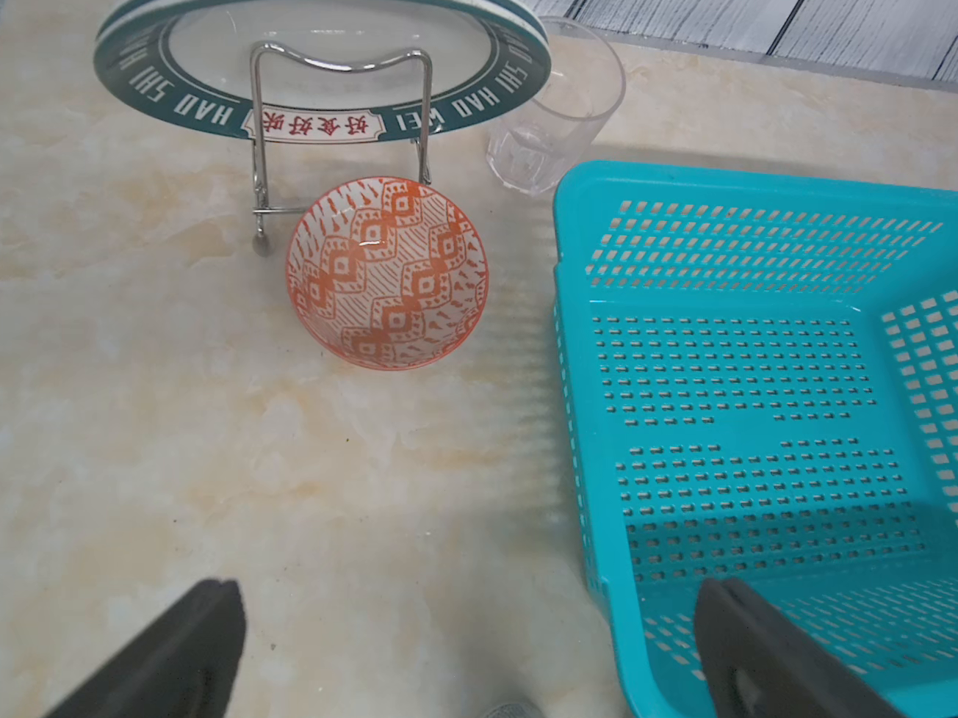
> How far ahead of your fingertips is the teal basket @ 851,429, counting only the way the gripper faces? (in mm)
233
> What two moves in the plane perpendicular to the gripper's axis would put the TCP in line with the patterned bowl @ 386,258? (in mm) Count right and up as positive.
[-46, -31]
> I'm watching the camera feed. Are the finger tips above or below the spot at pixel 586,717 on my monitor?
above
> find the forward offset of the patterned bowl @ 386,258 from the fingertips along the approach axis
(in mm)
249
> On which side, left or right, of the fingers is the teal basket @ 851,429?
right
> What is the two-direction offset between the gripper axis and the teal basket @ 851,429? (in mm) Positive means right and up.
[299, -153]
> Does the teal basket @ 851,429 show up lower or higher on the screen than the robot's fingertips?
higher
